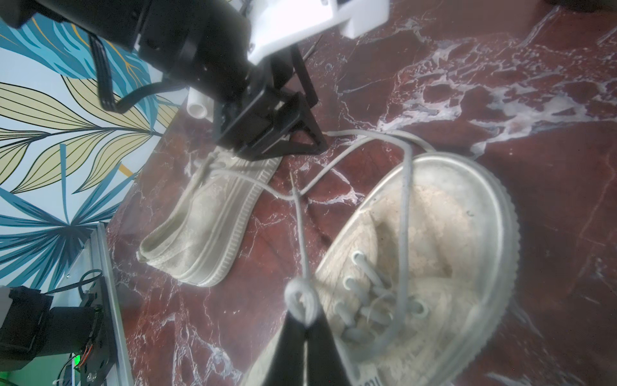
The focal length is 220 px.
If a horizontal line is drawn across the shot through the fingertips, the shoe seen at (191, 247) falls above it.
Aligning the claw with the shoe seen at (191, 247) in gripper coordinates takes 120 mm to the left and 66 mm down.
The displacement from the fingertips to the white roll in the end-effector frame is 188 mm to the left, 43 mm up and 348 mm forward.
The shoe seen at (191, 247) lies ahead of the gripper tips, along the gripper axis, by 117 mm.
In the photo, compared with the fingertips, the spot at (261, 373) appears lower.
